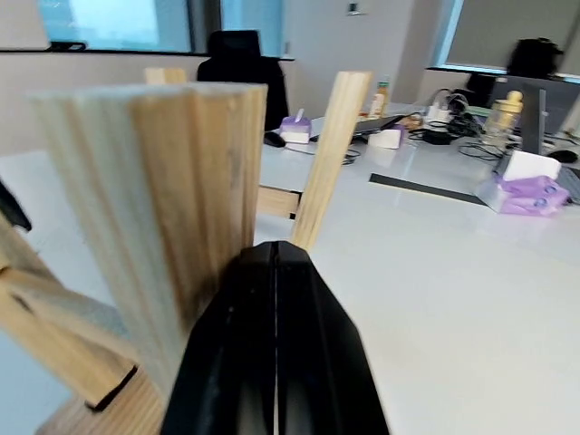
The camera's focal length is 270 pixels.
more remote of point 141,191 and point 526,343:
point 526,343
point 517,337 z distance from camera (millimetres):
296
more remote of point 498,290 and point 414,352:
point 498,290
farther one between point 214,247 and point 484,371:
point 484,371
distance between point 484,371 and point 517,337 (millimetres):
74
